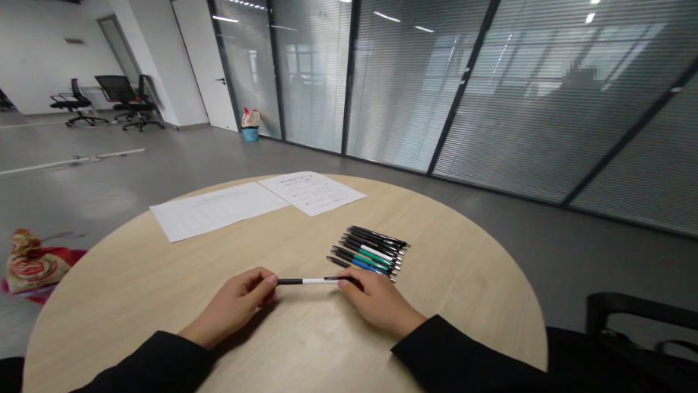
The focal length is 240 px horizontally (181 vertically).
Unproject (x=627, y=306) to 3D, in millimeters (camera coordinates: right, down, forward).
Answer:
(636, 338, 605)

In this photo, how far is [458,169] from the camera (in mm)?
2719

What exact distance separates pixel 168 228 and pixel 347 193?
478 mm

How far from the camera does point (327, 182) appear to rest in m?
0.811

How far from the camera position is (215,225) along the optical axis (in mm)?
540

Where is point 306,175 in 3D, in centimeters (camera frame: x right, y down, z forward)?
(-15.2, -9.7, 85.7)

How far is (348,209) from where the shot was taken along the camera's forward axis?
664 mm

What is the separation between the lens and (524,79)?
27.018 ft

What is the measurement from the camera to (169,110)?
4.660m

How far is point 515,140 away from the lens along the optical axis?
3294mm

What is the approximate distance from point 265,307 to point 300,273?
92 mm

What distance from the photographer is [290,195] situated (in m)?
0.709

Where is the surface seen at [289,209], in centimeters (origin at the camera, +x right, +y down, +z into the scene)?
(-16.1, 4.7, 63.8)

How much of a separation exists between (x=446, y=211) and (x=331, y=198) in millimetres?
321

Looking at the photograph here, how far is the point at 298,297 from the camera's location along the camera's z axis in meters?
0.381
